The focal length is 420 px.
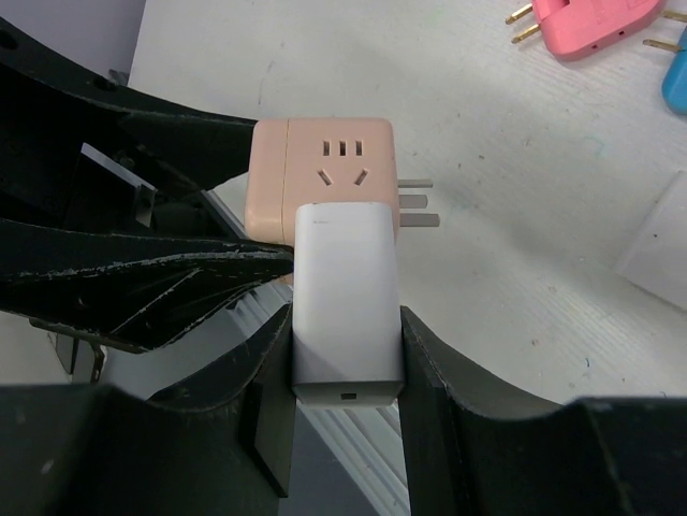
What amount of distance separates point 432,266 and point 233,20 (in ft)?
1.048

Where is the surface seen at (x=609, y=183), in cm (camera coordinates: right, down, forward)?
(14.1, -4.5, 23.0)

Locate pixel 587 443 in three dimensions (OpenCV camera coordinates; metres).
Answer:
(0.019, 0.014, 0.034)

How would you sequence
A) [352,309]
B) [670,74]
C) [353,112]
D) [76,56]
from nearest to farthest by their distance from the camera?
[352,309], [670,74], [353,112], [76,56]

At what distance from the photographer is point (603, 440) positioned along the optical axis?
0.104 feet

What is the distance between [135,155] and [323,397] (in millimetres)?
139

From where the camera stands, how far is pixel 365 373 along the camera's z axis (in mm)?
114

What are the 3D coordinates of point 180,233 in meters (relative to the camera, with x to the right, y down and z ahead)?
(-0.172, -0.031, 0.423)

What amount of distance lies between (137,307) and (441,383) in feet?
0.420

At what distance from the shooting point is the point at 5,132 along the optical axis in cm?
15.4

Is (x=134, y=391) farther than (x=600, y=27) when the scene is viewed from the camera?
Yes

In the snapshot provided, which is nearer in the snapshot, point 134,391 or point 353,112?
point 353,112

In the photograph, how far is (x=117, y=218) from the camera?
0.628 ft

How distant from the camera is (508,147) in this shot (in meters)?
0.262

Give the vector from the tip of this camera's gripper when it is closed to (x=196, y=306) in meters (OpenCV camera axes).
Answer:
(-0.062, -0.001, 0.023)

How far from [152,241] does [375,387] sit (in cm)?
9.0

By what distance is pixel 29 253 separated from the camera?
0.419 feet

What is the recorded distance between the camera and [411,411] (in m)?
0.106

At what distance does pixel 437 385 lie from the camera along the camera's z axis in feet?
0.259

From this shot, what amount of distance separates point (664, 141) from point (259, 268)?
212 mm

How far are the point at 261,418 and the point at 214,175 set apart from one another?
150 mm

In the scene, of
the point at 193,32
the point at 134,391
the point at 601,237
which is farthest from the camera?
the point at 134,391

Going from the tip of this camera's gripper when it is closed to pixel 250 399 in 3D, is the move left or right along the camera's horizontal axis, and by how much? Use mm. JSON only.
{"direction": "left", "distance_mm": 17}

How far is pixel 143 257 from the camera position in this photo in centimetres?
14.1

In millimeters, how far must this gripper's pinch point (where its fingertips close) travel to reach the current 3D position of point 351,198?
42

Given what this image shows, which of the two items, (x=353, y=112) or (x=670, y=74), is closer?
(x=670, y=74)

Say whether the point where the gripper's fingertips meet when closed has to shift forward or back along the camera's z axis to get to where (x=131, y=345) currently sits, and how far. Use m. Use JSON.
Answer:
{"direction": "forward", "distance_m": 0.022}
